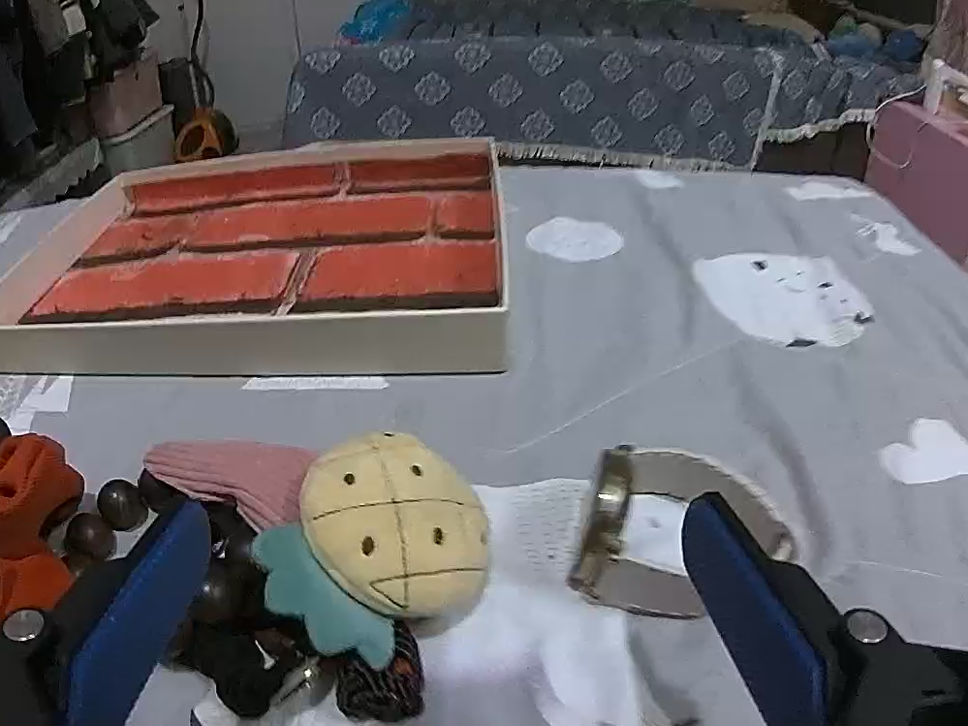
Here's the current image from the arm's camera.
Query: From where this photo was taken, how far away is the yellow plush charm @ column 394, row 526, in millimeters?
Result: Maybe 159 mm.
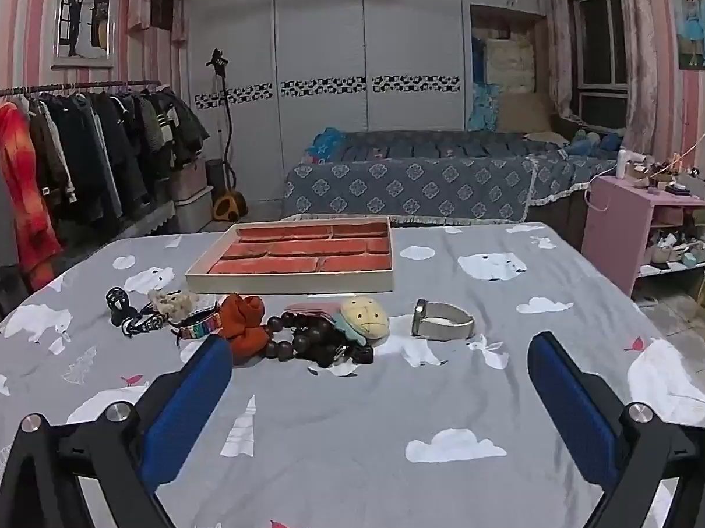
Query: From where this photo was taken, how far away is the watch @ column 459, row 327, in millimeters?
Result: Maybe 392 mm.
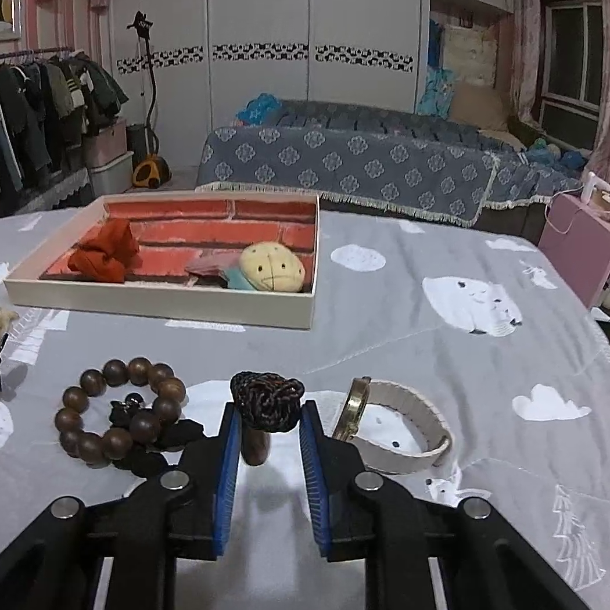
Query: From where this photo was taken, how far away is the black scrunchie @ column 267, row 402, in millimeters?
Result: Maybe 116 mm.
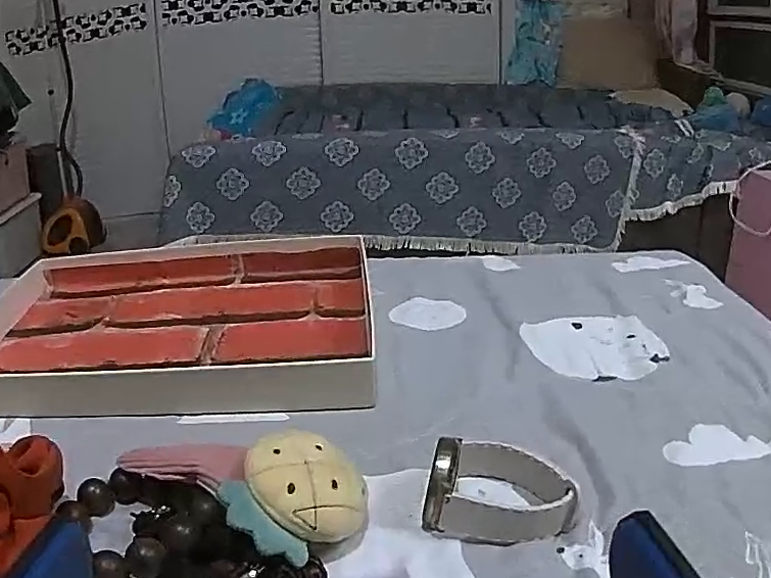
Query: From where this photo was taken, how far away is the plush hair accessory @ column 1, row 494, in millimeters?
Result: Maybe 243 mm.
